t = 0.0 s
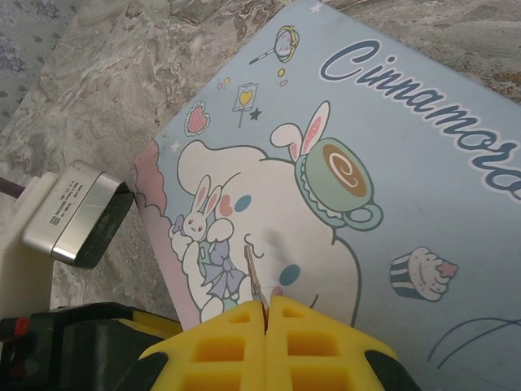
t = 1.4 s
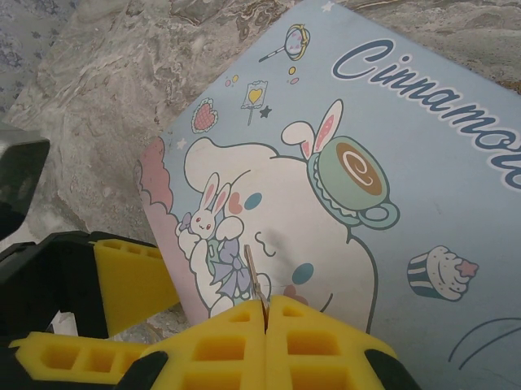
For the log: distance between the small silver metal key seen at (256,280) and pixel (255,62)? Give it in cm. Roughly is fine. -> 10
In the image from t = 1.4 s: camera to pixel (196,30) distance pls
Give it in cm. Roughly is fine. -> 33
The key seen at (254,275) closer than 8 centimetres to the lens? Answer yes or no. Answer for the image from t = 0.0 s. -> no
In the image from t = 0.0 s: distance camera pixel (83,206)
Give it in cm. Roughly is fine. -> 13
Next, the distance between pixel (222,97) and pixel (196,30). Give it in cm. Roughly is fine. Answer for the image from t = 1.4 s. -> 22
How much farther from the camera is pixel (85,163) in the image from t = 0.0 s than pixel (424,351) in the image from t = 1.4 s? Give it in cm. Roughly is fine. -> 6
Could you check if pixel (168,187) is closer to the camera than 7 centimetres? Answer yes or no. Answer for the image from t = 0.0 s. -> no
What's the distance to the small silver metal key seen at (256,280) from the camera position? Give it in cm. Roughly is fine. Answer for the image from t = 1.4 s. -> 11
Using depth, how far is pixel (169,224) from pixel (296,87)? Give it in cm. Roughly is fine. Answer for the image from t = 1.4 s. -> 8
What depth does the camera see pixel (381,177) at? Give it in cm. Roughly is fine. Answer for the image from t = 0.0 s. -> 10
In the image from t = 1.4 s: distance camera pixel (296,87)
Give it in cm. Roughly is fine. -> 14
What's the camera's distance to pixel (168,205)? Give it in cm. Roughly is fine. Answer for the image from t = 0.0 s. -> 15
